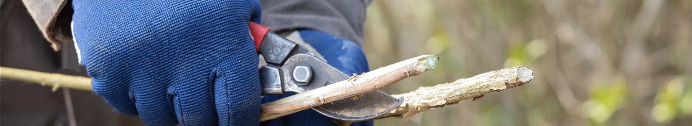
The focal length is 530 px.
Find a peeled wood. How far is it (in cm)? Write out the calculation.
Pixel: (348, 87)
Edge pixels: (261, 115), (437, 59)
Size in pixels = √((437 - 261)² + (115 - 59)²) = 185 px
Physical size ≈ 9.7 cm
Depth = focal length · physical size / size in pixels = 530 · 9.7 / 185 = 27.8 cm
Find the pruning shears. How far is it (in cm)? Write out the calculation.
Pixel: (311, 76)
Edge pixels: (250, 32), (384, 113)
Size in pixels = √((384 - 250)² + (113 - 32)²) = 157 px
Physical size ≈ 9.3 cm
Depth = focal length · physical size / size in pixels = 530 · 9.3 / 157 = 31.4 cm
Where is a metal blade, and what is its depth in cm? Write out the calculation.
Pixel: (332, 76)
Edge pixels: (282, 66), (386, 112)
Size in pixels = √((386 - 282)² + (112 - 66)²) = 114 px
Physical size ≈ 6.6 cm
Depth = focal length · physical size / size in pixels = 530 · 6.6 / 114 = 30.7 cm
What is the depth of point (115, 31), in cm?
29.3
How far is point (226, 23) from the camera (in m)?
0.300
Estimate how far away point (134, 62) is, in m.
0.297
